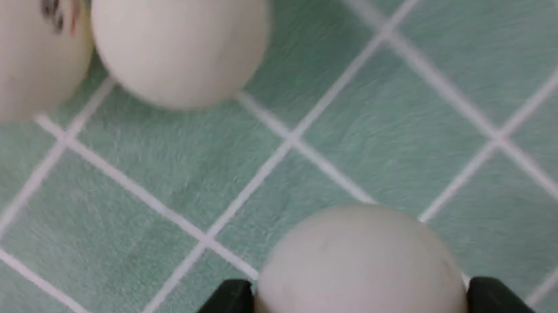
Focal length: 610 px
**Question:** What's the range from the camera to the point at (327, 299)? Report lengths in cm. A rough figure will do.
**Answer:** 10 cm.

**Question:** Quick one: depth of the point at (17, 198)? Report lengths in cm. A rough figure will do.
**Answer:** 18 cm.

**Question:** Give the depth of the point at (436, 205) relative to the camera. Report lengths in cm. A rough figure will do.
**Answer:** 18 cm.

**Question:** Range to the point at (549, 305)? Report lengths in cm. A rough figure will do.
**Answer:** 19 cm.

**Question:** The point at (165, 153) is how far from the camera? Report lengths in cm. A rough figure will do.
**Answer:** 18 cm.

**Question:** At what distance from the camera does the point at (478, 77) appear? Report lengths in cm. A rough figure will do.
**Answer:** 17 cm.

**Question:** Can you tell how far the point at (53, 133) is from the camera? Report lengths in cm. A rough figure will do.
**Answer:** 17 cm.

